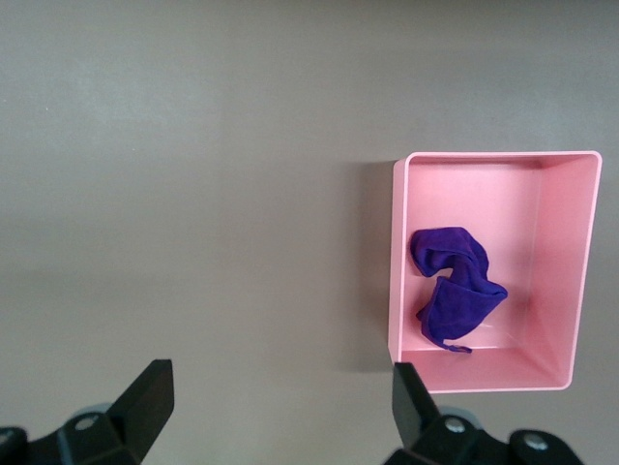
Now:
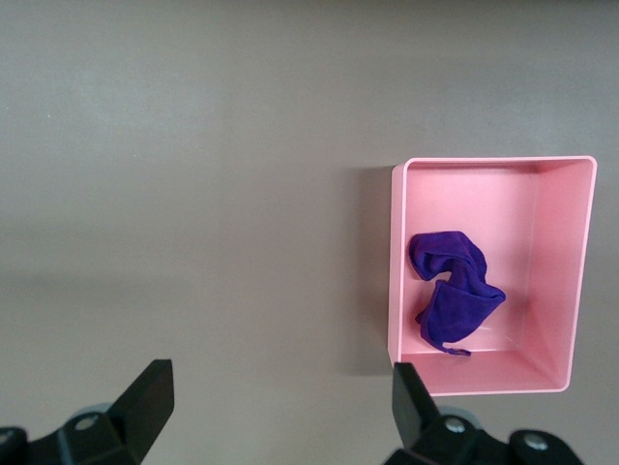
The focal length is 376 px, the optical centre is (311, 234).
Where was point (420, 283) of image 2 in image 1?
[421, 279]
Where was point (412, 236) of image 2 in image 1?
[413, 232]
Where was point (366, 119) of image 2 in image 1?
[367, 113]
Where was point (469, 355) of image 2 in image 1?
[470, 352]
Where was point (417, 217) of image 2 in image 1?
[418, 213]
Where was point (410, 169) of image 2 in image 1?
[412, 163]
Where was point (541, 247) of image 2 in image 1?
[543, 244]
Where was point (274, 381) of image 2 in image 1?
[273, 377]
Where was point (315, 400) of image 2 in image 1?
[315, 397]
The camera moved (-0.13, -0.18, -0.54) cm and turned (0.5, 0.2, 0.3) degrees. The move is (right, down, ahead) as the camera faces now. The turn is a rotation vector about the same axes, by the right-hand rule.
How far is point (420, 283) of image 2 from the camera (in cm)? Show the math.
In image 1: (421, 279)
Lens distortion: small
With the camera's turn undone = (421, 279) rotated by (-0.5, -0.2, -0.3) degrees = (420, 282)
Shift in y = 282 - 283 = -1 px, too small to triangulate
Depth by eye: about 58.6 cm
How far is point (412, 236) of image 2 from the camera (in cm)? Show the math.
In image 1: (413, 232)
Lens distortion: small
With the camera's turn undone = (413, 232) rotated by (-0.5, -0.2, -0.3) degrees = (412, 235)
Shift in y = 235 - 236 = -1 px, too small to triangulate
Depth by eye: about 57.2 cm
